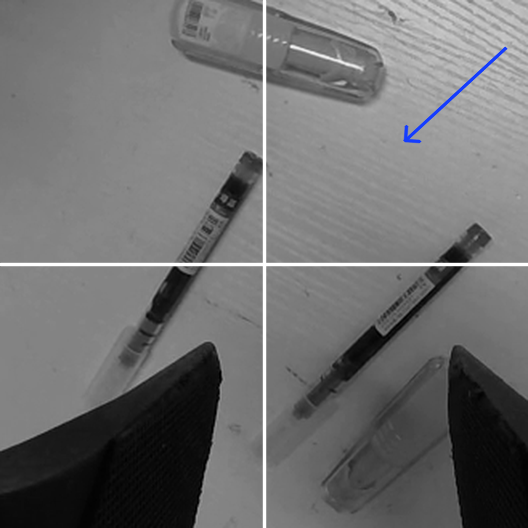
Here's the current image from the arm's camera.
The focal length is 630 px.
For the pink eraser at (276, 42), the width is 26mm.
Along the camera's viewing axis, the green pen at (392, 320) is 257mm out.
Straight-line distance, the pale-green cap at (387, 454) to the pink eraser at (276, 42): 172mm.
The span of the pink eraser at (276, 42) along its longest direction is 86mm.
